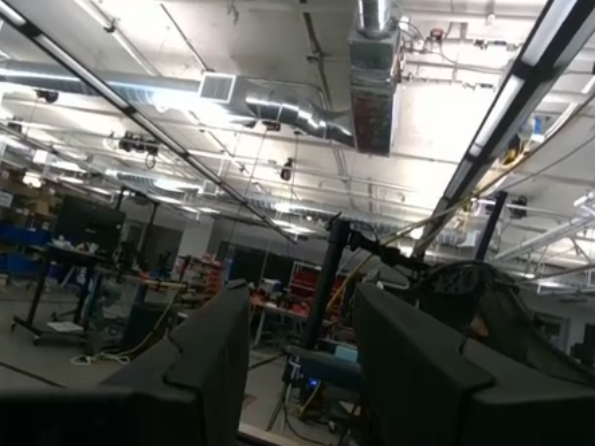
Could you work out the distance between the spot at pixel <16, 245> and the spot at pixel <296, 379>?
A) 3.04 meters
B) 1.74 meters
C) 5.34 meters
D) 0.99 meters
-> C)
Where along the depth axis is the spot at pixel <204, 219>, counting from the camera?
A) 8.81 meters
B) 5.72 meters
-> B)
What is the depth value of the spot at pixel <19, 344>?
A) 3.81 meters
B) 1.76 meters
C) 5.61 meters
D) 2.59 meters
-> A)
The spot at pixel <494, 69>: more than 7.5 meters from the lens or not?
A) Yes
B) No
-> B)
What is the direct line distance between the spot at pixel <164, 87> and the spot at pixel <494, 69>?
A) 2.59 meters
B) 1.49 meters
C) 0.85 meters
-> A)
